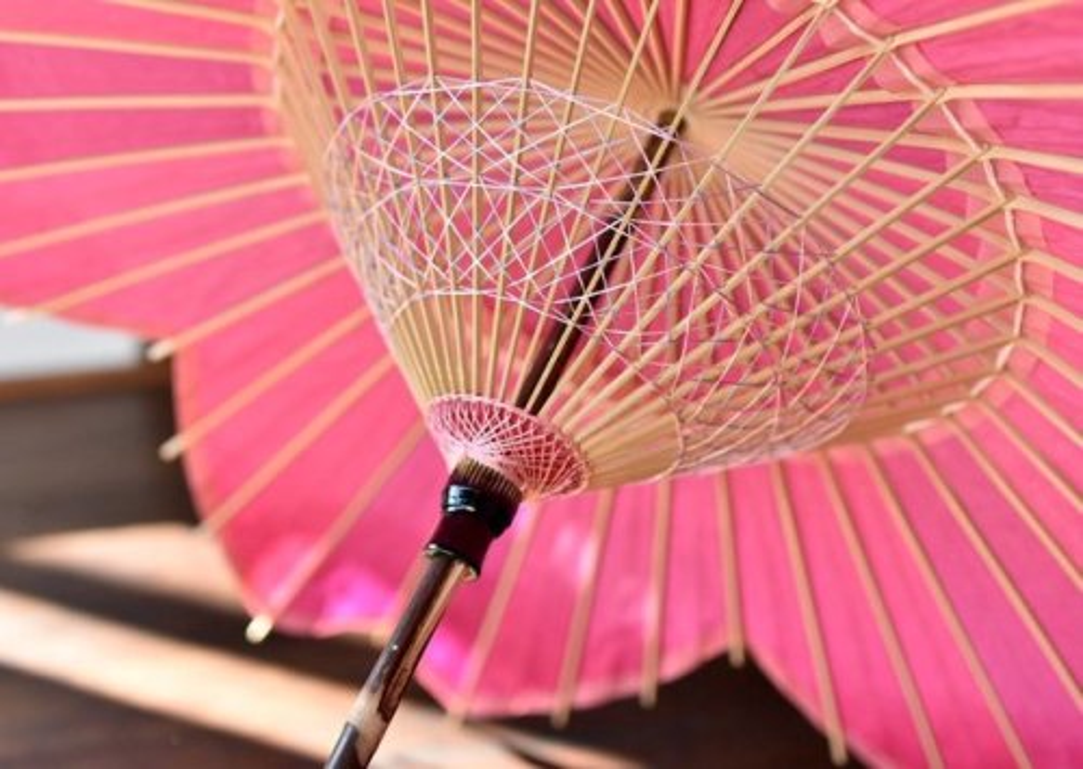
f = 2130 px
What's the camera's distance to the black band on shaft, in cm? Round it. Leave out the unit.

112

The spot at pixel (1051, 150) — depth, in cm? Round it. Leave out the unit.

100

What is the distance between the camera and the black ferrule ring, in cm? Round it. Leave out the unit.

112

